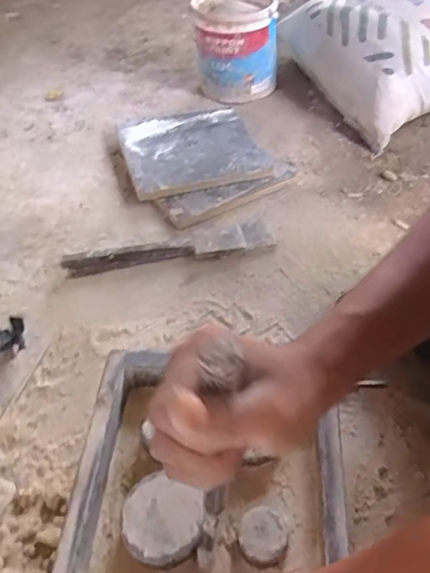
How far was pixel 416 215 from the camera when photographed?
0.861 m

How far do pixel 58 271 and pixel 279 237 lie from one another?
13.54 inches

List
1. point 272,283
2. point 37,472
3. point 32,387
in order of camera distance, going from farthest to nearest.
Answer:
point 272,283 > point 32,387 > point 37,472

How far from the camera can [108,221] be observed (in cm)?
88.4

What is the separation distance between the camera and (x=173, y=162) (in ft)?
3.104

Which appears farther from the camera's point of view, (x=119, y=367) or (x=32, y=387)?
(x=32, y=387)

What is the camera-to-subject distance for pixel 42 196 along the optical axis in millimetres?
922

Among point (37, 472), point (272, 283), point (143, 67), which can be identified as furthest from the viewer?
point (143, 67)

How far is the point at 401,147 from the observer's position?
39.48 inches

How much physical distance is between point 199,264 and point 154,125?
37.0 cm

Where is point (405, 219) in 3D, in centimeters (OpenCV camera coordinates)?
(32.3, -11.4, 85.4)

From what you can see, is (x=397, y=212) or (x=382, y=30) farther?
(x=382, y=30)

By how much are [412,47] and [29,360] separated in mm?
854

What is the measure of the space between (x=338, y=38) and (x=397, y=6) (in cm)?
12.7

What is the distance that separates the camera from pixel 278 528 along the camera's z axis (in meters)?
0.456

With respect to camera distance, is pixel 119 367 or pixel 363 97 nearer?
pixel 119 367

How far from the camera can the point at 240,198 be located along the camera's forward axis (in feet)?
2.965

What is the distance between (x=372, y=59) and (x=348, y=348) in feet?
2.737

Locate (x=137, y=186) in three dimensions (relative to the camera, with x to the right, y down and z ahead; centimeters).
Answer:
(-12.9, -17.2, 89.4)

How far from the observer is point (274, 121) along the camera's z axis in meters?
1.062

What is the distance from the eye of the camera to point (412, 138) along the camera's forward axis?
3.336 feet

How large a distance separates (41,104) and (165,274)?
1.913 ft

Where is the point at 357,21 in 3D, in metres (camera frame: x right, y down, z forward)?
(0.283, -0.529, 0.989)
